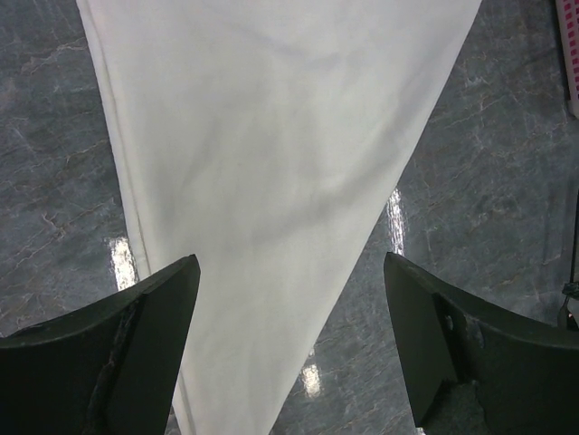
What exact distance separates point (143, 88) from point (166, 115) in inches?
1.08

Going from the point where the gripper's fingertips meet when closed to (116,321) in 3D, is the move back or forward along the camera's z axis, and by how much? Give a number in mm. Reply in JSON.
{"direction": "back", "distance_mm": 67}

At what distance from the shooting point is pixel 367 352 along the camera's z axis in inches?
14.10

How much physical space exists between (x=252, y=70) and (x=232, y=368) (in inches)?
10.41

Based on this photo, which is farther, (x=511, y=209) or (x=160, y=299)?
(x=511, y=209)

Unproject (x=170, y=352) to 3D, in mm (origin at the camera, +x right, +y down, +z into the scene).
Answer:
(-41, 44, 115)

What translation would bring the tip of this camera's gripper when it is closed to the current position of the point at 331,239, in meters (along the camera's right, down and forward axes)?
(0.037, 0.001, 0.192)

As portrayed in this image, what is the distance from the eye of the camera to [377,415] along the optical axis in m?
0.363

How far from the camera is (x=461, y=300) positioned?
0.094 meters

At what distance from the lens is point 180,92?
29.5 cm

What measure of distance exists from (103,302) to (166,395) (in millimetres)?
40

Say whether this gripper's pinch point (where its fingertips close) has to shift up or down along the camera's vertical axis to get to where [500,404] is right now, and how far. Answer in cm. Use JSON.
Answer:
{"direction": "down", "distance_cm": 1.7}

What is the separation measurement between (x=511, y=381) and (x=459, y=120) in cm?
38.3

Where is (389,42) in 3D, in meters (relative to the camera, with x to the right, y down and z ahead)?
(0.097, -0.180, 0.360)

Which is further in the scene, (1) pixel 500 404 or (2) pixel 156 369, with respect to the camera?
(2) pixel 156 369

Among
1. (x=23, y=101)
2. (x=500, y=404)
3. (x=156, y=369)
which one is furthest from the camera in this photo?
(x=23, y=101)

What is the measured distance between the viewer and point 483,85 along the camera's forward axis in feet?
1.316

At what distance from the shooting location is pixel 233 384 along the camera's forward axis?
0.311 meters

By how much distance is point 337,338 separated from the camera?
0.347 m

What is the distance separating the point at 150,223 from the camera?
28.9cm

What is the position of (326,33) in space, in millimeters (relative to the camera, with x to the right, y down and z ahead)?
(30, -177, 337)

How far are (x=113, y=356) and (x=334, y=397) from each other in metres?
0.314

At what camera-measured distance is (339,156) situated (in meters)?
0.343

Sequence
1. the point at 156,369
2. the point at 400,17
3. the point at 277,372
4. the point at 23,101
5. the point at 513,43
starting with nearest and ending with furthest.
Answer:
1. the point at 156,369
2. the point at 23,101
3. the point at 277,372
4. the point at 400,17
5. the point at 513,43

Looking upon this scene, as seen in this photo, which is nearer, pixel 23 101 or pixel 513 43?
pixel 23 101

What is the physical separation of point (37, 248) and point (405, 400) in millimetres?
373

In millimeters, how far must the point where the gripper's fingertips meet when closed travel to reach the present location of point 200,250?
172
